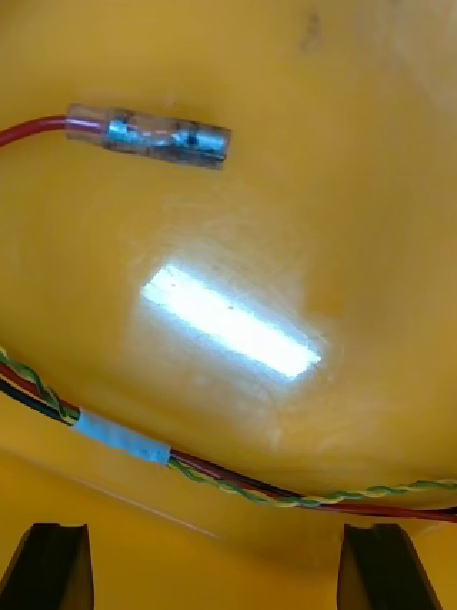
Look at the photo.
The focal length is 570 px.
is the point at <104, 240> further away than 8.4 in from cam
No.

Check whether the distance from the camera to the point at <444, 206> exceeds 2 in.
Yes.

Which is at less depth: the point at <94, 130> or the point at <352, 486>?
The point at <94, 130>.

